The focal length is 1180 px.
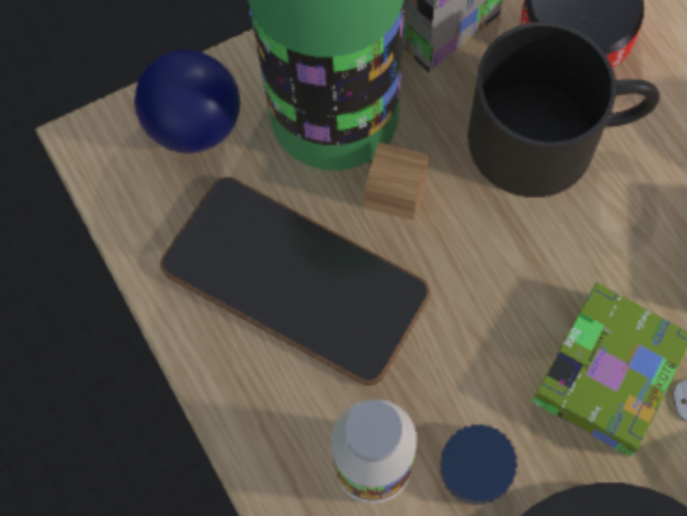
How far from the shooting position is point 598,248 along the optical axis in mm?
776

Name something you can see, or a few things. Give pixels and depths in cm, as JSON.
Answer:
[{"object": "can", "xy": [587, 0], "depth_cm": 80.1}, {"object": "mug", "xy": [546, 105], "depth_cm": 80.9}, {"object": "box", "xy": [613, 369], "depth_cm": 72.1}, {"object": "phone", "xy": [296, 280], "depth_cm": 76.6}]

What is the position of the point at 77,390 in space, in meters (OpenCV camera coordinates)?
(-0.364, 0.181, 1.719)

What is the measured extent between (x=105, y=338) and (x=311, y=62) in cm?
114.8

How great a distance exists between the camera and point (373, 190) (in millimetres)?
758

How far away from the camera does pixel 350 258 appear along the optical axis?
2.527ft

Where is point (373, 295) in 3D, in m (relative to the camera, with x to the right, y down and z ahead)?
(0.019, 0.024, 0.761)

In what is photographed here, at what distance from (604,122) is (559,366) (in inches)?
6.05

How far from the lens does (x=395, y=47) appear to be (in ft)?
2.264

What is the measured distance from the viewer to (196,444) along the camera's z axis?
1.689m

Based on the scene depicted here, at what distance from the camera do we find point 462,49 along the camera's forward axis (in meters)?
0.829

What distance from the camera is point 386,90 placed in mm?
725

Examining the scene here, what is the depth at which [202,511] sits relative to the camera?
1.658 m
